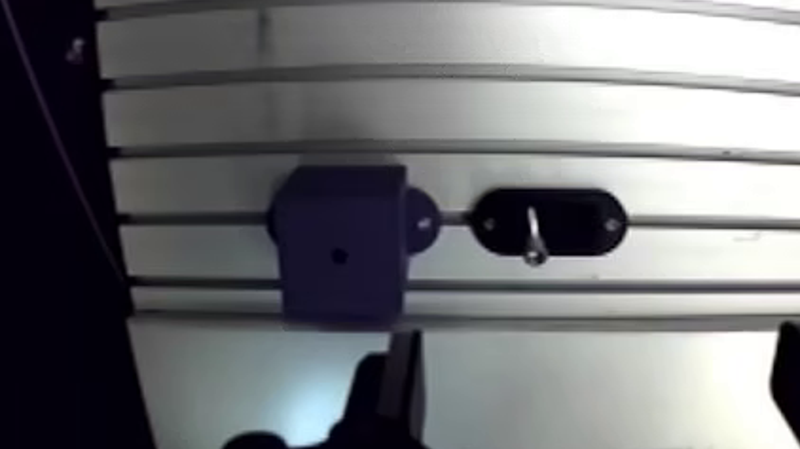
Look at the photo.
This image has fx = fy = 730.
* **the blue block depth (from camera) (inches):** 17.0
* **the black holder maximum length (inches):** 4.3
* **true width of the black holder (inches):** 1.7
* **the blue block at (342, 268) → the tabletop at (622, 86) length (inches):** 8.4
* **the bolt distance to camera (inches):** 17.9
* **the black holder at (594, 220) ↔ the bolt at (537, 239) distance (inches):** 1.9
